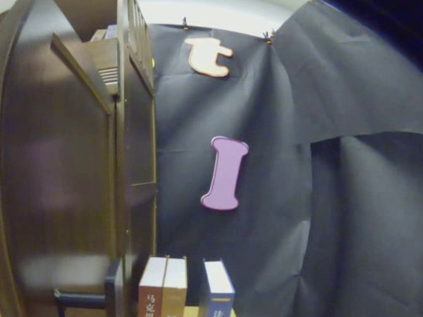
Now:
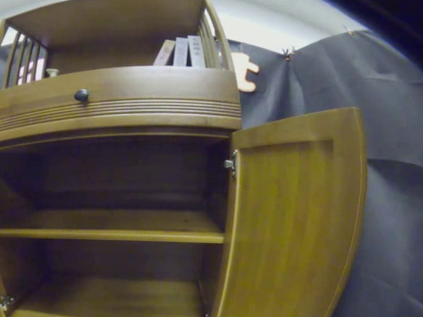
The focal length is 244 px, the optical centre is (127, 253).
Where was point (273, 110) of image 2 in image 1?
[252, 94]
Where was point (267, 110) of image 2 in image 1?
[244, 95]
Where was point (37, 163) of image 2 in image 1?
out of view
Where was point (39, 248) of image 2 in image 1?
out of view
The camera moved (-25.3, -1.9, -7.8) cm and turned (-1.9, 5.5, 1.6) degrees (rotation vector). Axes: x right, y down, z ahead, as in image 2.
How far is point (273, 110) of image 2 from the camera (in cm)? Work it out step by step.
Same point in image 1: (252, 94)
Lens distortion: too large to triangulate
Depth by eye ≈ 77.3 cm
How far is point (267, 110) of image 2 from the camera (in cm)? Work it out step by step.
Same point in image 1: (244, 95)
Lens distortion: too large to triangulate
Depth by eye ≈ 77.6 cm
